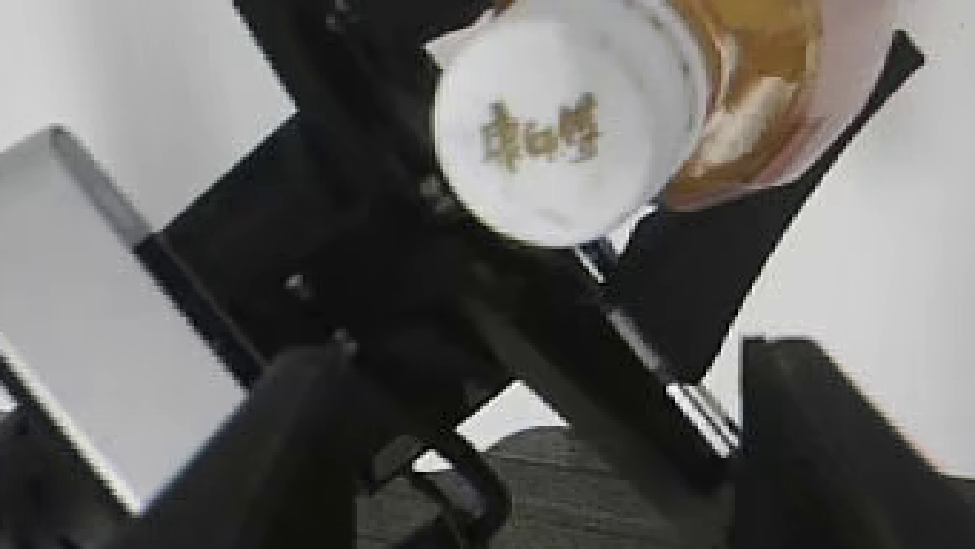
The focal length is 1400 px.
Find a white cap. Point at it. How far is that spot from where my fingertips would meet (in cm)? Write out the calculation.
Where the fingertips would meet: pixel (545, 448), depth ≈ 12.1 cm
White cap: pixel (567, 118), depth ≈ 16.0 cm
Ahead = object depth − fingertip depth = 16.0 − 12.1 = 3.9 cm
Right of the fingertips ≈ 0.2 cm
Down from the fingertips ≈ -3.0 cm
Distance = √(ahead² + right² + down²) = √(3.9² + 0.2² + (-3.0)²) = 4.9 cm
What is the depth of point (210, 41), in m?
0.487
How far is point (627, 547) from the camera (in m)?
1.403
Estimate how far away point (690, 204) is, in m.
0.208
